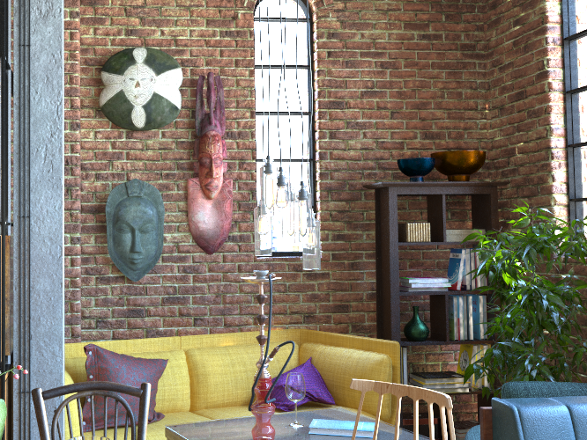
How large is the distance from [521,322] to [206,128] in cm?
208

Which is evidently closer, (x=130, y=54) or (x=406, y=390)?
(x=406, y=390)

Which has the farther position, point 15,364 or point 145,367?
point 145,367

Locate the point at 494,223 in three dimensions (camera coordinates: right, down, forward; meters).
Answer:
(1.20, 0.02, 5.01)

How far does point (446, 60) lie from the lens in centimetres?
534

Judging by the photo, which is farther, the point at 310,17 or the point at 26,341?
the point at 310,17

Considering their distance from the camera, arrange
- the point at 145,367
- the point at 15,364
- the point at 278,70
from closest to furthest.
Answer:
the point at 15,364
the point at 145,367
the point at 278,70

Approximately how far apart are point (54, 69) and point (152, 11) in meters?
1.76

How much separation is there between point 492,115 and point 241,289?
200 cm

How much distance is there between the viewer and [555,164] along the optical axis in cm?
474

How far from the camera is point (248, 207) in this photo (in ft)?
16.3

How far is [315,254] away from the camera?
346 centimetres

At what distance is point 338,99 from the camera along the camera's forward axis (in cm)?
513

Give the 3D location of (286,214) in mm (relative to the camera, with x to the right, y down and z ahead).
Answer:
(-33, -24, 3289)

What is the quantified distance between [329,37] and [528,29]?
1180mm

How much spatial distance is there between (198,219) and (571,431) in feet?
8.95

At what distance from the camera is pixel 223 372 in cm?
451

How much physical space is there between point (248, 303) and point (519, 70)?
2.19 meters

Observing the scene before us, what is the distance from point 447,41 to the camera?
5.34 meters

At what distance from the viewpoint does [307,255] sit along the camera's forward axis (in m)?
3.46

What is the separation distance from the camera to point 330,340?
4824mm

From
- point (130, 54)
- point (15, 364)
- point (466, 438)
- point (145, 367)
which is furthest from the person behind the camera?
point (130, 54)

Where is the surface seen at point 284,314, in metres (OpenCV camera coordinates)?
(-0.06, 0.60, 5.01)
